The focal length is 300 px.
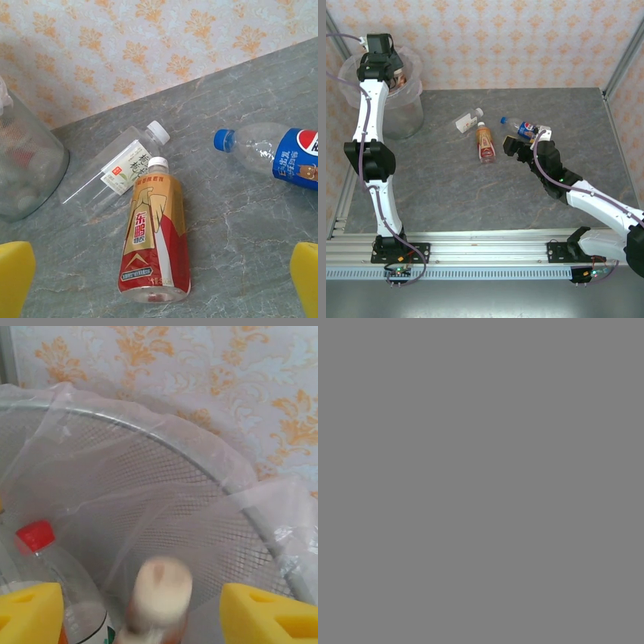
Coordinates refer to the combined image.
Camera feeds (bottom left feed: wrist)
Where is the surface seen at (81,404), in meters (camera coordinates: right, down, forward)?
(-0.047, -0.048, 0.175)

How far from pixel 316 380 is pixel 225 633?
17.9cm

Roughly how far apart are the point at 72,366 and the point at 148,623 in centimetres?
23.9

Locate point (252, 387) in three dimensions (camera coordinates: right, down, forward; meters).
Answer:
(0.068, -0.071, 0.222)

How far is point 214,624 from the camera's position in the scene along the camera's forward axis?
18.2cm

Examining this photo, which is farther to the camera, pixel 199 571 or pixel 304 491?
pixel 199 571

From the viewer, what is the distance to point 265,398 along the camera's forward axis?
224 millimetres

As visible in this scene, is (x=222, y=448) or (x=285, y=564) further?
(x=222, y=448)

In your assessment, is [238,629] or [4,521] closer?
[238,629]

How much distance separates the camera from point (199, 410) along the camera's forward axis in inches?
10.02

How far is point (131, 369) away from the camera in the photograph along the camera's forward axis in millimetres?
252

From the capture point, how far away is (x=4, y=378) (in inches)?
11.79

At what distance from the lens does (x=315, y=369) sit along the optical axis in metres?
0.20

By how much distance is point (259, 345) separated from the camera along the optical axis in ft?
0.66

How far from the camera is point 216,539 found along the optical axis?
179 millimetres

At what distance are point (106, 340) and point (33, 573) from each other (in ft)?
0.64

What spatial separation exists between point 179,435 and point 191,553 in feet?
0.26
